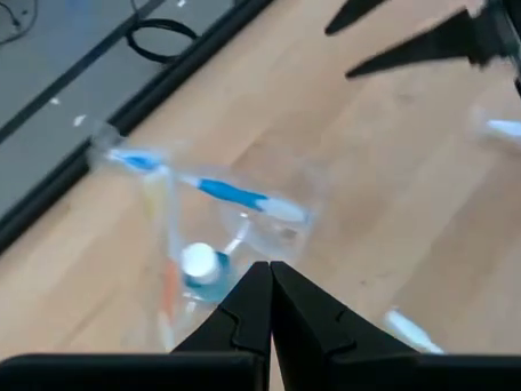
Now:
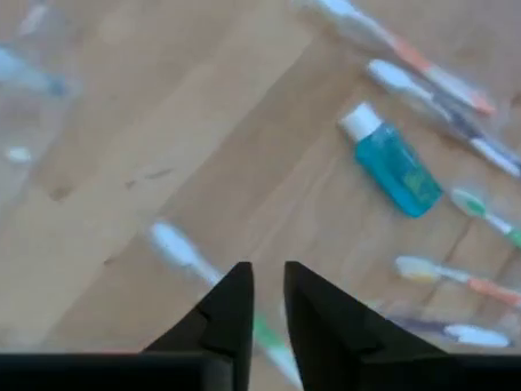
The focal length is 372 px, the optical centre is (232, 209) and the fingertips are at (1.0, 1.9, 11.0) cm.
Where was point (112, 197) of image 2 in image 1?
[353, 291]
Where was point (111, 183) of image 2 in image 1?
[350, 283]
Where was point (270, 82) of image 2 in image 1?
[465, 196]
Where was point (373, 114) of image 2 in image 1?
out of view
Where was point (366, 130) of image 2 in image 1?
out of view
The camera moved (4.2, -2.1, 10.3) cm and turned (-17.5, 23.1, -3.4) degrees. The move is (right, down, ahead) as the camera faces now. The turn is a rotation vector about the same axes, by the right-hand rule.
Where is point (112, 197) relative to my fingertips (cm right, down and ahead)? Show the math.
Match in image 1: (353, 291)
Lens distortion: small
Without the rotation = (353, 291) rotated by (17.5, -23.1, 3.4) degrees = (196, 176)
Shift in x = 196 − 112 = 84 px
Pixels from centre = 196 − 232 = -36 px
Depth = (focal length × move right − pixels from centre × move ahead) ÷ shift = (372 × 4.2 − (-36) × 10.3) ÷ 84 = (1562.4 − (-370.8)) ÷ 84 = 1933.2 ÷ 84 = 23.0 cm
Right of the camera = (x − centre x) × depth ÷ focal length = (112 − 232) × 23.0 ÷ 372 = -7.4 cm
Down from the camera = (y − centre y) × depth ÷ focal length = (197 − 209) × 23.0 ÷ 372 = -0.7 cm
Offset = (right, down, depth) − fingertips = (-7.4, -0.7, 23.0) − (1.0, 1.9, 11.0) = (-8.4, -2.6, 12.0) cm
Would closing now pinch that exact spot? no
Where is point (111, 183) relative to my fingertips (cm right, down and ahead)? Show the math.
Match in image 1: (350, 283)
Lens distortion: small
Without the rotation = (350, 283) rotated by (17.5, -23.1, 3.4) degrees = (194, 168)
Shift in x = 194 − 111 = 83 px
Pixels from centre = 194 − 232 = -38 px
Depth = (focal length × move right − pixels from centre × move ahead) ÷ shift = (372 × 4.2 − (-38) × 10.3) ÷ 83 = (1562.4 − (-391.4)) ÷ 83 = 1953.8 ÷ 83 = 23.5 cm
Right of the camera = (x − centre x) × depth ÷ focal length = (111 − 232) × 23.5 ÷ 372 = -7.6 cm
Down from the camera = (y − centre y) × depth ÷ focal length = (183 − 209) × 23.5 ÷ 372 = -1.6 cm
Offset = (right, down, depth) − fingertips = (-7.6, -1.6, 23.5) − (1.0, 1.9, 11.0) = (-8.6, -3.5, 12.5) cm
Would closing now pinch that exact spot? no
